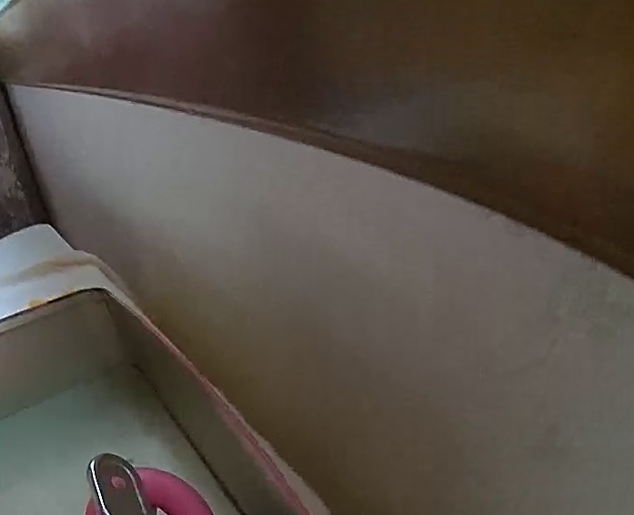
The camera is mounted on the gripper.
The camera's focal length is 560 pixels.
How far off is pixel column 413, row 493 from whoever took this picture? Approximately 0.219 meters.
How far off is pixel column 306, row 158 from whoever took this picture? Approximately 0.205 meters.
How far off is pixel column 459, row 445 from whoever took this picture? Approximately 0.185 meters.
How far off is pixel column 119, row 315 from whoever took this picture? Approximately 0.268 meters.
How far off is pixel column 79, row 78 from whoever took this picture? Approximately 0.414 meters.
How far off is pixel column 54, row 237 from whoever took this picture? Approximately 0.538 meters.
